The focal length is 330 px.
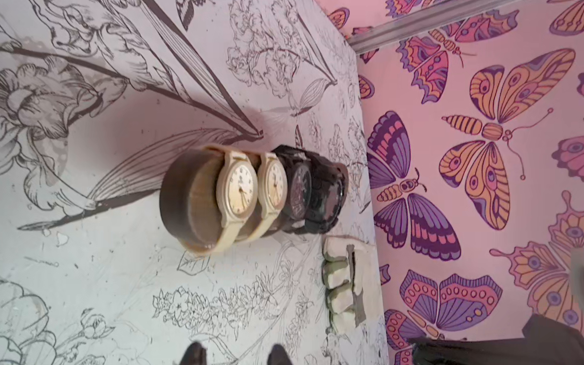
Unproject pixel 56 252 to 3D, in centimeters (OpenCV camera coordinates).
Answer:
(-13.5, 3.8, 17.2)

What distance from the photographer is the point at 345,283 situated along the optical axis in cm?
54.9

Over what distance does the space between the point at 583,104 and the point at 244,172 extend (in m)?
0.73

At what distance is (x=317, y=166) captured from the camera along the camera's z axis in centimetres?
28.5

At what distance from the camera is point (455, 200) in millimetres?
754

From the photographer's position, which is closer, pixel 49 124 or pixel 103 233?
pixel 49 124

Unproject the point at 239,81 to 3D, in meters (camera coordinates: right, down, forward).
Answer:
(-0.061, -0.105, 0.361)

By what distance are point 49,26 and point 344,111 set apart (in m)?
0.57

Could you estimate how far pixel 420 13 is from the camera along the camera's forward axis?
781 millimetres

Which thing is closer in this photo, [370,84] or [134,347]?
[134,347]

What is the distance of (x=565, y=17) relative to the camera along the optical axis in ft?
2.28

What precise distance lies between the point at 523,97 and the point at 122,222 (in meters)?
0.77

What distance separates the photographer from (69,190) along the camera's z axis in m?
0.18

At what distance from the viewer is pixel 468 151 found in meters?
0.75

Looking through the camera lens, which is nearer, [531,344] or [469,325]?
[531,344]

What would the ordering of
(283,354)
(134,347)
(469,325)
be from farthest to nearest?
(469,325)
(134,347)
(283,354)

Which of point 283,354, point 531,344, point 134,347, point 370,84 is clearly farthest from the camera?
point 370,84

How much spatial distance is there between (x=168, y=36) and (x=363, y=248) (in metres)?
0.50

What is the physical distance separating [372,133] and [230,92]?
56.0 cm

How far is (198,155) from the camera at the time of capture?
17.2cm

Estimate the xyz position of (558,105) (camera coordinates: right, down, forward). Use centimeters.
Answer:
(47.5, -13.3, 69.0)

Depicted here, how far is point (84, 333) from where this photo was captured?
0.596ft

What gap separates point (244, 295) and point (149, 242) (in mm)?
128
